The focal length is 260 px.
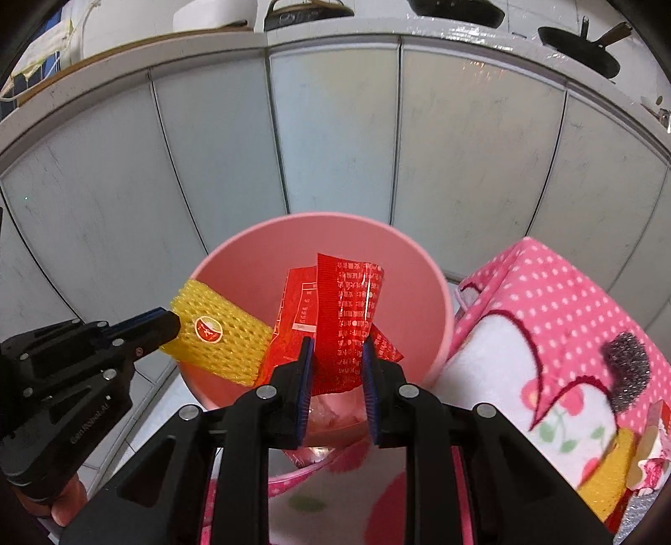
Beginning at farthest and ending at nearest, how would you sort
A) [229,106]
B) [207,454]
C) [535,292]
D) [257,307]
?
[229,106] > [257,307] > [535,292] > [207,454]

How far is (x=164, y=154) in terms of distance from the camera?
409 millimetres

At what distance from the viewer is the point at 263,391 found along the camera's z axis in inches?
3.03

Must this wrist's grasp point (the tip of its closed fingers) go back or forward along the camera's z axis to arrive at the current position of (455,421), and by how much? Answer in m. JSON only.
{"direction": "back", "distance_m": 0.062}

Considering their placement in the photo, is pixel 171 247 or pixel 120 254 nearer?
pixel 120 254

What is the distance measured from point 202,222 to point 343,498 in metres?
0.643

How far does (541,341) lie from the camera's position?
6.00 inches

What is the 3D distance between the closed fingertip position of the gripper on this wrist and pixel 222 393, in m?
0.106

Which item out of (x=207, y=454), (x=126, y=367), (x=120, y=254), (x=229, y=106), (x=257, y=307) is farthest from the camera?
(x=229, y=106)

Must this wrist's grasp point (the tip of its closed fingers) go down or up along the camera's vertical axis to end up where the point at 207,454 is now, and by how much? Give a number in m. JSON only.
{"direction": "down", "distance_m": 0.017}

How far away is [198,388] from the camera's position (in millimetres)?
139

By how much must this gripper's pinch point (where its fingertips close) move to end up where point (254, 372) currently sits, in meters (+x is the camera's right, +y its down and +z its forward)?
(-0.055, 0.027, 0.027)

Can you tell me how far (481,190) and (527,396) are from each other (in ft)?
1.881

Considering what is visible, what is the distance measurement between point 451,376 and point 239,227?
0.703m

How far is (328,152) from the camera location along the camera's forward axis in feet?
2.247

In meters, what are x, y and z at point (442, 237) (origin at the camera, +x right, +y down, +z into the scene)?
(0.308, -0.116, 0.706)

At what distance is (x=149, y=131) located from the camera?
35.0 centimetres

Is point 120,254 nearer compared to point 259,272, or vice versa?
point 259,272

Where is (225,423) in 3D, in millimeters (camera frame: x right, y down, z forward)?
(-35, 46, 67)

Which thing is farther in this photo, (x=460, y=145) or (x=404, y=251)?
(x=460, y=145)

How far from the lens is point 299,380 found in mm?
86

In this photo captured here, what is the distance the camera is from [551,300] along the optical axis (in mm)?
175

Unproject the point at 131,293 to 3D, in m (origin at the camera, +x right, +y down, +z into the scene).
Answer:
(-0.450, 0.037, 0.436)

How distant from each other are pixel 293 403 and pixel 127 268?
54.7 centimetres

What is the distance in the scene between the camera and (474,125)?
0.454m

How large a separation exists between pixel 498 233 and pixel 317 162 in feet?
1.845

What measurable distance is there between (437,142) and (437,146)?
1.2cm
